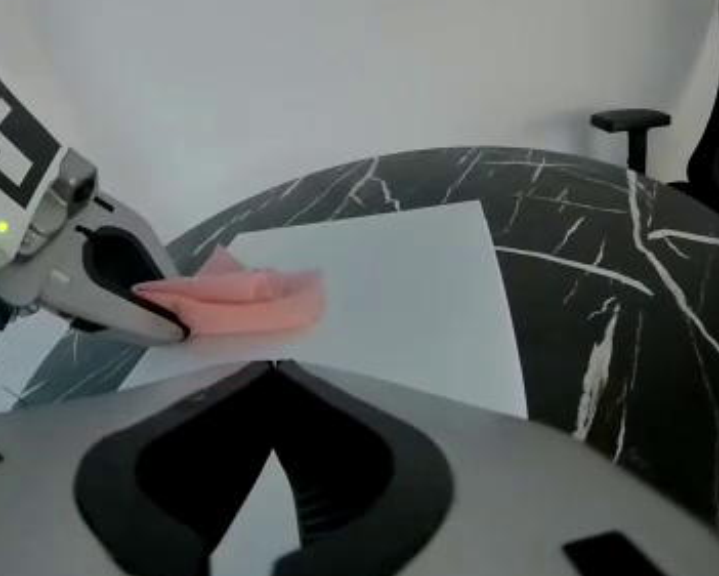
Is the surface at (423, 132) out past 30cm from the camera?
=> Yes.
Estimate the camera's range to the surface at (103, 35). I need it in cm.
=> 48.6
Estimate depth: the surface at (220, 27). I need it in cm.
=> 52.2
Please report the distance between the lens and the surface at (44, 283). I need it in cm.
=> 11.1
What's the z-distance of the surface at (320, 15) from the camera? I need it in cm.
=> 52.2
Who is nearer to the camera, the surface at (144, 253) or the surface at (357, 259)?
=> surface at (144, 253)
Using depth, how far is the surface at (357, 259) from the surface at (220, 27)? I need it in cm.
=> 73.8
